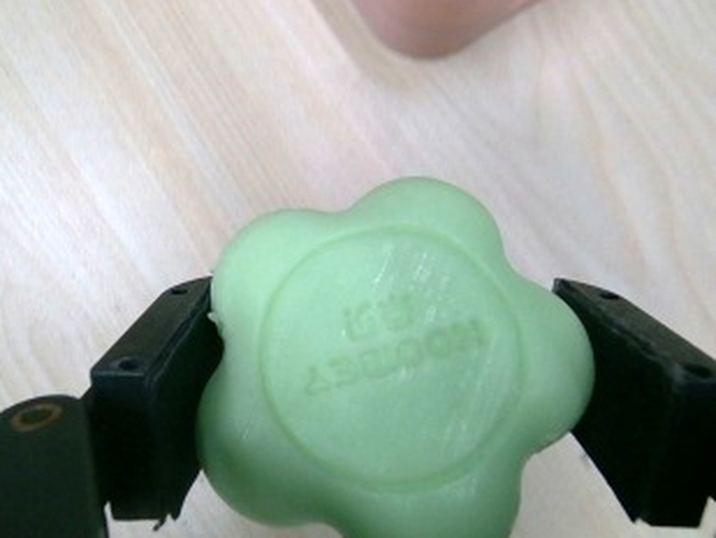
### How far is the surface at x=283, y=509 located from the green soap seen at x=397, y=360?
Around 2.6 cm, point to point.

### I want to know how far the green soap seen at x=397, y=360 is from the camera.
Estimated at 6.8 cm.

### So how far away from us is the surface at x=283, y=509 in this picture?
The depth is 6.9 cm.

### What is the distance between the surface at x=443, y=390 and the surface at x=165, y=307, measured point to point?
Around 4.5 cm.

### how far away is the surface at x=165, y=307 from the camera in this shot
Maybe 8.0 cm.

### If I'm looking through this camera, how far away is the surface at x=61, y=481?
Estimated at 5.2 cm.

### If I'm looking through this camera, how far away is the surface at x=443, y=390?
That's 6.7 cm.

